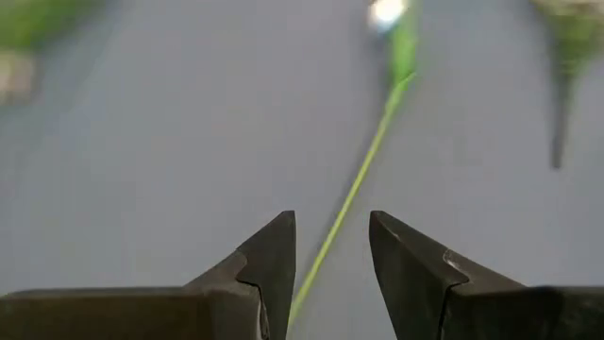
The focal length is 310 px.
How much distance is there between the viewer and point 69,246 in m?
0.180

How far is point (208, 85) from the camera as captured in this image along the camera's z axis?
0.810 ft

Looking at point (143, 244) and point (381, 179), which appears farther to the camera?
point (381, 179)

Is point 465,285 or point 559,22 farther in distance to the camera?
point 559,22

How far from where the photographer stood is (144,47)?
24.9 centimetres

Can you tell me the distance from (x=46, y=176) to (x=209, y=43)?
15.8 centimetres

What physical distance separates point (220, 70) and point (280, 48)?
0.061 metres

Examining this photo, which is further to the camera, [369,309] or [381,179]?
[381,179]

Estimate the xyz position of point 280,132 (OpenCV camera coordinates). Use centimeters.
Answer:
(-1.9, -3.2, 24.4)

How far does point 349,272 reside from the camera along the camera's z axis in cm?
21.0

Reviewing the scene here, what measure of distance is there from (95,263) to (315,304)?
0.136 m

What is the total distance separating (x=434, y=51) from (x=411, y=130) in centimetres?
11.2

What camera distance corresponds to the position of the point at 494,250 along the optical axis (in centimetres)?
24.1

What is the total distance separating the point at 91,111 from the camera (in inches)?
8.56

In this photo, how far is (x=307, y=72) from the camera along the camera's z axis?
27.4cm

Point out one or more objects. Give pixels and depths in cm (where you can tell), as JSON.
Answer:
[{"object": "white tulip", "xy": [387, 14]}, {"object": "green stem", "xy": [351, 193], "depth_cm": 23.5}]

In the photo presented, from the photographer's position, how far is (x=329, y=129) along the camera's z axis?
25.5cm

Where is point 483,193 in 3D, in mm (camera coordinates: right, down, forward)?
(154, 17, 261)
